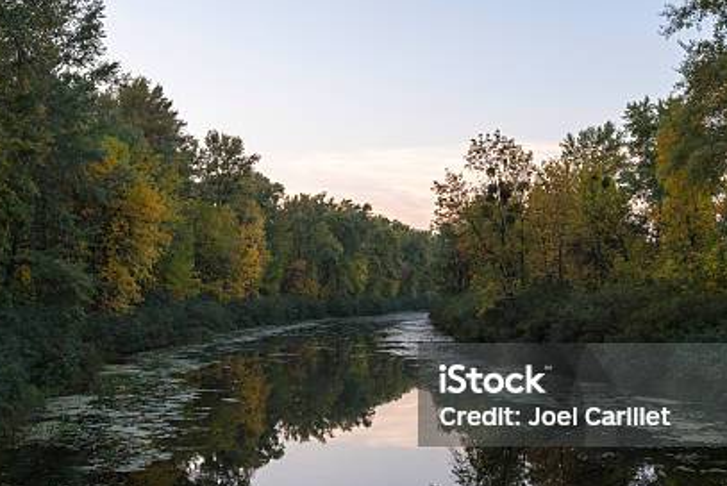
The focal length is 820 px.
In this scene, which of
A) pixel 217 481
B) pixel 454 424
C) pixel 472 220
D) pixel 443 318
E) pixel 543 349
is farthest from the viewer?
pixel 443 318

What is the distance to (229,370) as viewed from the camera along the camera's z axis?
3938cm

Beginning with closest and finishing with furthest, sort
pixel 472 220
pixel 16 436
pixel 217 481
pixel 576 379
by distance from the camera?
pixel 217 481 < pixel 16 436 < pixel 576 379 < pixel 472 220

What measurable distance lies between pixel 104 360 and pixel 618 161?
120 ft

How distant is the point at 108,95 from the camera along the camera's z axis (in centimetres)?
6614

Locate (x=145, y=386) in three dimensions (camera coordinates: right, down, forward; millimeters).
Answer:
(-8636, 5696, 31960)

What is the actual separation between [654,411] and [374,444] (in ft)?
30.2

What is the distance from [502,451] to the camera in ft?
70.7

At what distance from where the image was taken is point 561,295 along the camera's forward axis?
150 feet

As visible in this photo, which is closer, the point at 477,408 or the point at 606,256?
the point at 477,408

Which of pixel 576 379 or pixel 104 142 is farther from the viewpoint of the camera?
pixel 104 142

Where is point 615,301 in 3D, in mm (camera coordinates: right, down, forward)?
(11282, 2628, 37495)

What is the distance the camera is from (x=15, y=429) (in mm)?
21941

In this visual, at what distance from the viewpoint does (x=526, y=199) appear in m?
54.4

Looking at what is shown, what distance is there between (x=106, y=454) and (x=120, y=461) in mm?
872

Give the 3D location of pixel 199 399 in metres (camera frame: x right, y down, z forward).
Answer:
(-5.92, 5.63, 29.13)

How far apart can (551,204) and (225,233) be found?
34.3 m

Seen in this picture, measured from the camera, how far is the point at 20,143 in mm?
28844

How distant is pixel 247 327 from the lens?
75978 millimetres

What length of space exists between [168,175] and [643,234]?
3373 cm

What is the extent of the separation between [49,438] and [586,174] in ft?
130

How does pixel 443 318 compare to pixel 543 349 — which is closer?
pixel 543 349

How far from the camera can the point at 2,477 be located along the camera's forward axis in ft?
55.2
